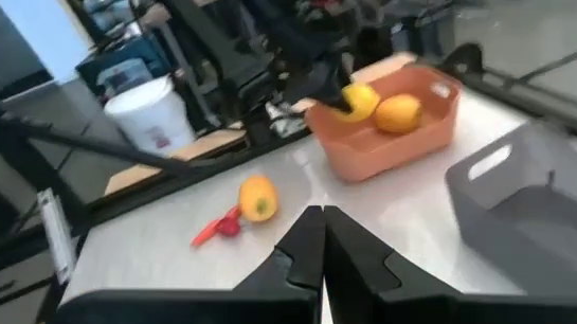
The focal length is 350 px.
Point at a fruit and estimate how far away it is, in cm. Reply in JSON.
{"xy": [256, 190], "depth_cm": 47.6}
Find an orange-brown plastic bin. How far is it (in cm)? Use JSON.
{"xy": [367, 161], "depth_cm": 46.9}
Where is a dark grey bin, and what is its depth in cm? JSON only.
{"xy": [541, 209], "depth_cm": 36.4}
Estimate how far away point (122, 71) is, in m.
2.533
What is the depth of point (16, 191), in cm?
303.2
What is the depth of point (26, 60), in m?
3.802
